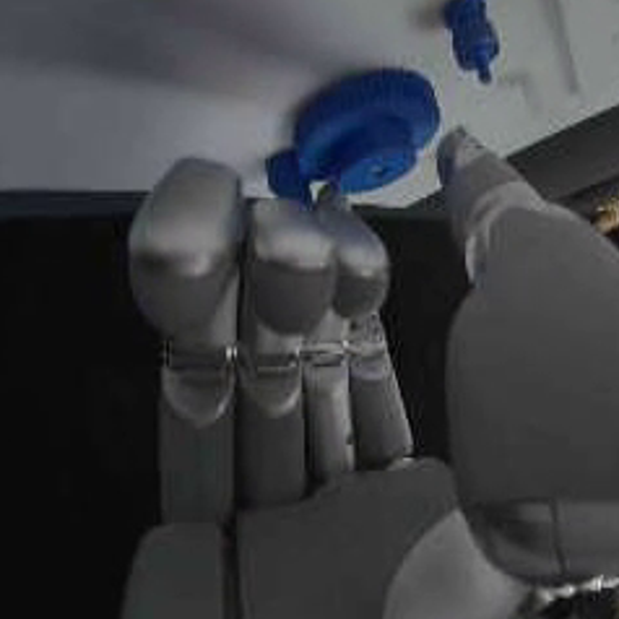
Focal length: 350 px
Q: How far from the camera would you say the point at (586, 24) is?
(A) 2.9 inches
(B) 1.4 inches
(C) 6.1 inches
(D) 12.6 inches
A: A
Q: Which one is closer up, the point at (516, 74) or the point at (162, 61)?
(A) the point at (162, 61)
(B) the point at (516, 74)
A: A
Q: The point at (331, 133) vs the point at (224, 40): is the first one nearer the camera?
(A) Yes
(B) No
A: B
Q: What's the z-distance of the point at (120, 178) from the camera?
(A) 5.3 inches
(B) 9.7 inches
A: A
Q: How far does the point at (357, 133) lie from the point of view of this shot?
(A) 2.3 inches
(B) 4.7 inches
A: B
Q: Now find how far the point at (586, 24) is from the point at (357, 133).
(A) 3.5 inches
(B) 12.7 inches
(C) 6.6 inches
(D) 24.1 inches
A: A
